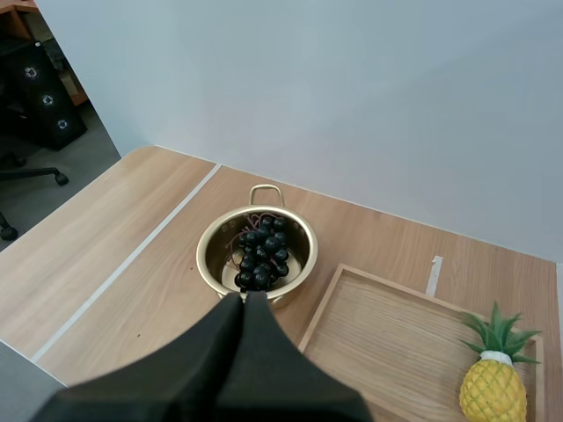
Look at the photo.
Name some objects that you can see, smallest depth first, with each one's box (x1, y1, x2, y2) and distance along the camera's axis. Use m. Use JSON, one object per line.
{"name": "yellow pineapple", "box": [459, 302, 540, 422], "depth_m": 0.333}
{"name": "wooden tray", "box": [299, 265, 545, 422], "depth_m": 0.424}
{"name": "black grape bunch", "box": [226, 214, 289, 293], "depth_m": 0.486}
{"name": "gold metal pot", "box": [196, 185, 318, 308], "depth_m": 0.503}
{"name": "black office chair", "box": [0, 153, 69, 241], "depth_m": 1.587}

